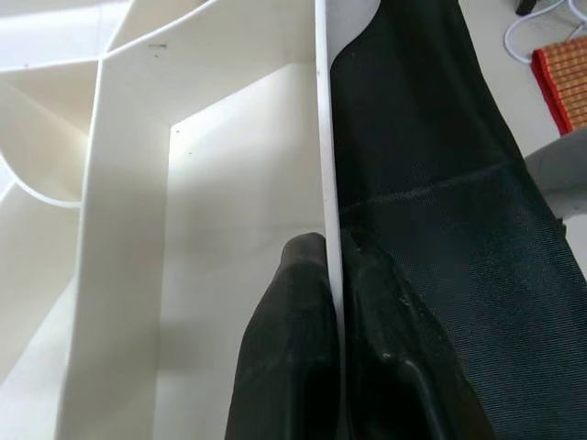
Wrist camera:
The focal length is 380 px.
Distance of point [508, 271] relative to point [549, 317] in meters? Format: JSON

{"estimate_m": 0.016}

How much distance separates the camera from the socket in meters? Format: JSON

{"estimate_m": null}

